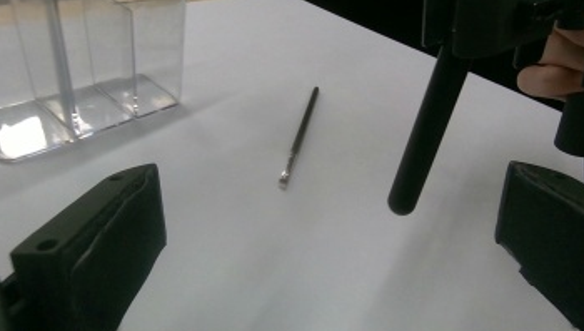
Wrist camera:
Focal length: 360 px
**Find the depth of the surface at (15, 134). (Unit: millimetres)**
202 mm from the camera.

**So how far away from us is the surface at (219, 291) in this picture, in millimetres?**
179 mm or so.

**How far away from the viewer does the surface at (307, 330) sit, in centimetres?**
17.4 cm from the camera.

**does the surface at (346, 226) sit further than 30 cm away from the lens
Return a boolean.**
false

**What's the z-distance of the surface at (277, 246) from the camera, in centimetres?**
20.7 cm or so.

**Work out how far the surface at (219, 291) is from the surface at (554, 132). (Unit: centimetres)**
approx 42.0 cm

